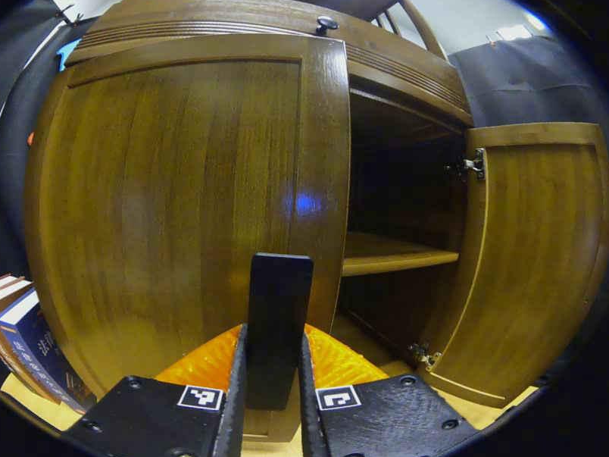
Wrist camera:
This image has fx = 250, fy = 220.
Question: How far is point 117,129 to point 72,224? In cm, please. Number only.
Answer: 8.5

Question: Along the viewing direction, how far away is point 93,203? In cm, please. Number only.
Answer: 11.7

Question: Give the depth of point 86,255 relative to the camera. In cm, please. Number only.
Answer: 12.0

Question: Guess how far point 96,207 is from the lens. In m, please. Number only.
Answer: 0.118

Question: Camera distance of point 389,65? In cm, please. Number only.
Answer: 21.3

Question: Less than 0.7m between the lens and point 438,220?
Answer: Yes

